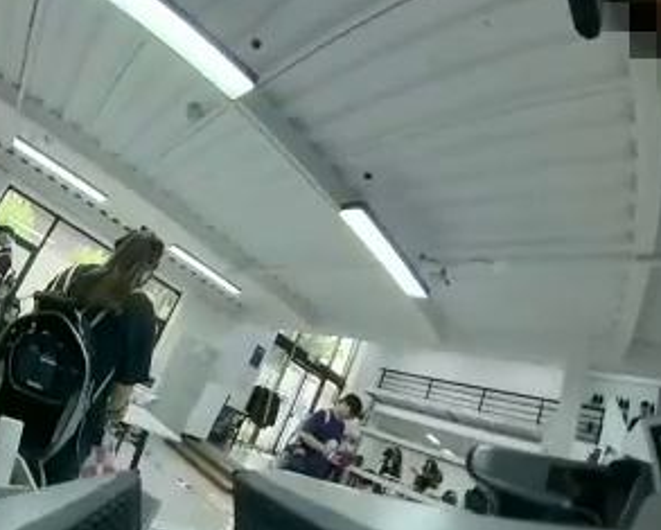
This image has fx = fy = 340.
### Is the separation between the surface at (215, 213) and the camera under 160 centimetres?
nope

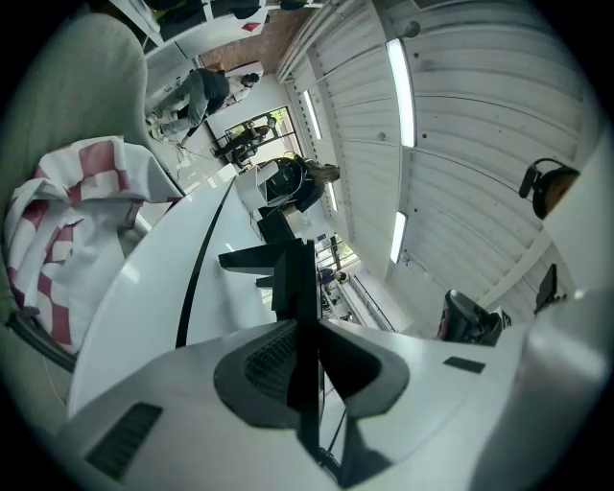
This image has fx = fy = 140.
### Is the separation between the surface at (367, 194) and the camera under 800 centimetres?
yep

